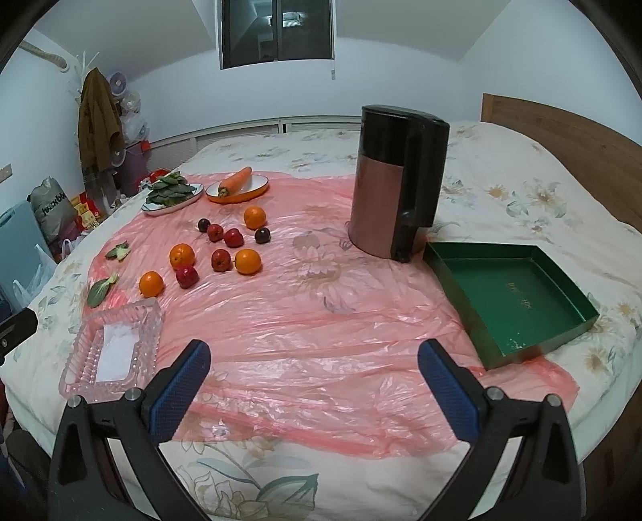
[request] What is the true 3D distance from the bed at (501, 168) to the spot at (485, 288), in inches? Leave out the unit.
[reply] 25.5
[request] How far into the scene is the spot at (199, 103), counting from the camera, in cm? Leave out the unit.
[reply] 159.6
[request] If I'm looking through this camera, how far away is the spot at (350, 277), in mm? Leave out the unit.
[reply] 331
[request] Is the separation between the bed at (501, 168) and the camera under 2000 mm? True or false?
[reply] True
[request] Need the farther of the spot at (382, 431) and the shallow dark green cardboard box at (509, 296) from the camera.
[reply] shallow dark green cardboard box at (509, 296)
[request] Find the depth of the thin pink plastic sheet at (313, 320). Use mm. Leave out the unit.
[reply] 266
